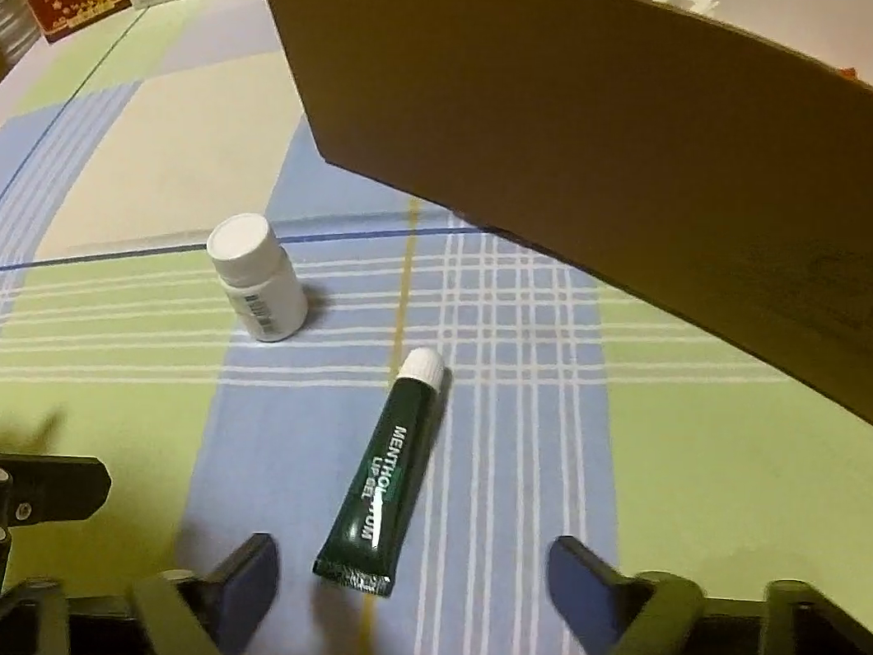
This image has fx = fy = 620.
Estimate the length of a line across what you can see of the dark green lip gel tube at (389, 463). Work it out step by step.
Physical size ≈ 8.3 cm
Endpoints: (349, 587), (428, 348)
Size in the image = sqrt((428 - 349)^2 + (587 - 348)^2) = 252 px
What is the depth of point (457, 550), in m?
0.18
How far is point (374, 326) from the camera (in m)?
0.23
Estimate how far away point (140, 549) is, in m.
0.20
